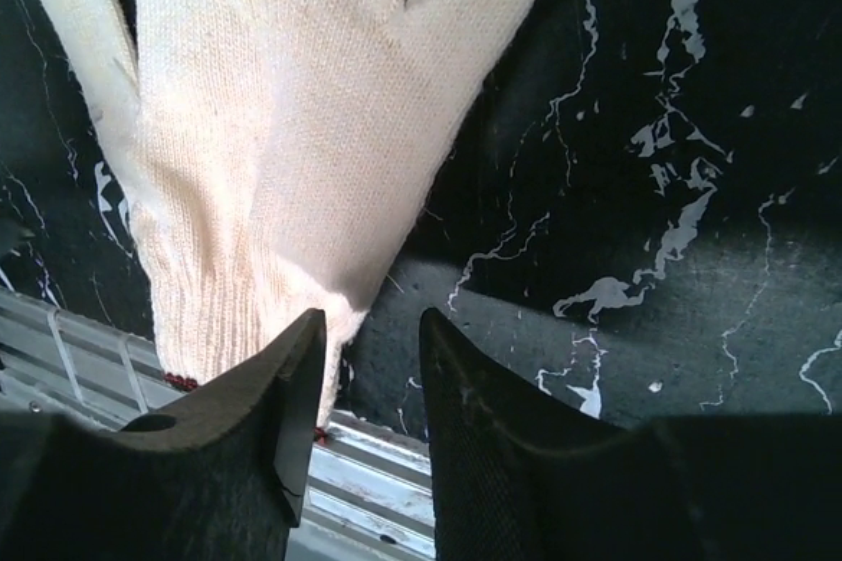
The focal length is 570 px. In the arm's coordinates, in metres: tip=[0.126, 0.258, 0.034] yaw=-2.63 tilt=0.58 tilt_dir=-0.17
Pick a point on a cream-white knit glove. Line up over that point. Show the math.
Cream-white knit glove: pixel (383, 62)
Spot straight below the gripper: (409, 279)
Offset right in the image ≈ -0.003 m
Offset up in the image ≈ 0.064 m
Image right, in the arm's axes = (cos(yaw), sin(yaw)) = (cos(-2.63), sin(-2.63)) = (-0.872, -0.490)
Image up, in the arm's axes = (-sin(yaw), cos(yaw)) = (0.490, -0.872)
Move = offset right · image right + offset up · image up = -0.003 · (-0.872, -0.490) + 0.064 · (0.490, -0.872) = (0.034, -0.054) m
New position = tip + move = (0.126, 0.258) + (0.034, -0.054) = (0.160, 0.204) m
Length of the move = √(0.034² + (-0.054)²) = 0.064 m
Already lined up (within 0.02 m)? 0.064 ≥ 0.02, so no
